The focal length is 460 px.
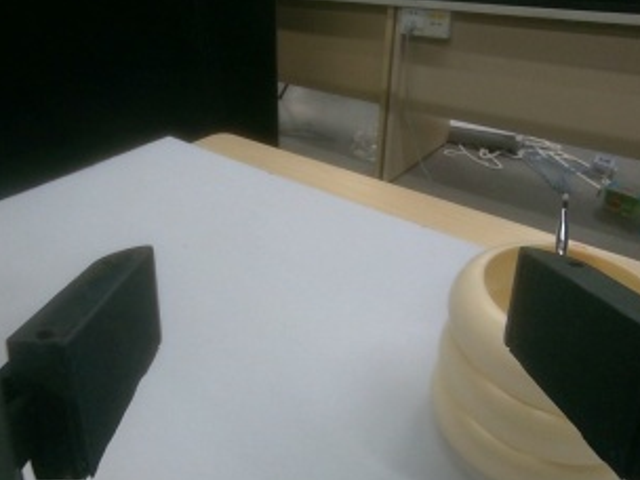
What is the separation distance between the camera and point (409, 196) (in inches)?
21.56

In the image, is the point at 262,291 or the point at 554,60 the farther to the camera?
the point at 554,60

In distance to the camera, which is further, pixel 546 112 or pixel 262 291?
pixel 546 112

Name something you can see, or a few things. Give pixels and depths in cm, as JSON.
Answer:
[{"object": "holder", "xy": [487, 396], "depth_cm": 22.0}]

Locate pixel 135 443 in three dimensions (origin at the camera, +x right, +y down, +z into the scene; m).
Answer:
(-0.107, 0.118, 0.258)

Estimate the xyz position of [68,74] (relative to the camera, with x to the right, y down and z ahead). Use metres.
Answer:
(-0.493, -0.324, 0.860)

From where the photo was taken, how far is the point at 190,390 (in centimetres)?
29.0

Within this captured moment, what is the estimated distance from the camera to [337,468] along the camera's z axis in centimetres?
25.1

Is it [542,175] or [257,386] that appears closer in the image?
[257,386]

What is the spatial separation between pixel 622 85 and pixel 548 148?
0.952 metres

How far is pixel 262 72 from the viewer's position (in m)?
1.339

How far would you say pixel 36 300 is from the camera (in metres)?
0.356

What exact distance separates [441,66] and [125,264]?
5.693ft

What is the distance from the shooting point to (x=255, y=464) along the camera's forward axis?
0.251 meters

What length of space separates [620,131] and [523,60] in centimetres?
36.4

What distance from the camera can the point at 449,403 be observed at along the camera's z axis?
251 millimetres

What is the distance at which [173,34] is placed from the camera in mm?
1081

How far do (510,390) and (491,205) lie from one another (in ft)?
5.798
